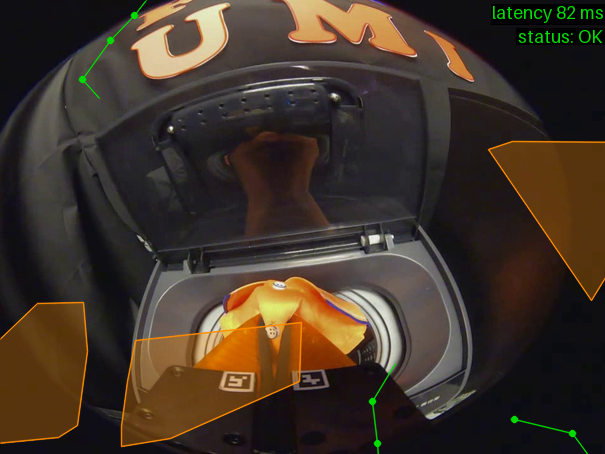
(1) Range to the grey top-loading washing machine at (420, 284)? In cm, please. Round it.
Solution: 19
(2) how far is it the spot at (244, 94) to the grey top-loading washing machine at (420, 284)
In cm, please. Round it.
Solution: 27
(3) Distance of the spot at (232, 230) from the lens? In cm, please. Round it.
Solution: 22
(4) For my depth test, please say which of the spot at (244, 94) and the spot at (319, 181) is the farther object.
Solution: spot at (319, 181)
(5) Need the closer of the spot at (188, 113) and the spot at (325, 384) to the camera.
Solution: spot at (325, 384)
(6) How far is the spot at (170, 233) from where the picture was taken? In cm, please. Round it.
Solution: 22
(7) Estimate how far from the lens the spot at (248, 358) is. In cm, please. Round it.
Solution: 8
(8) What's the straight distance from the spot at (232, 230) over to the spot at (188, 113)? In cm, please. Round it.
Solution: 15
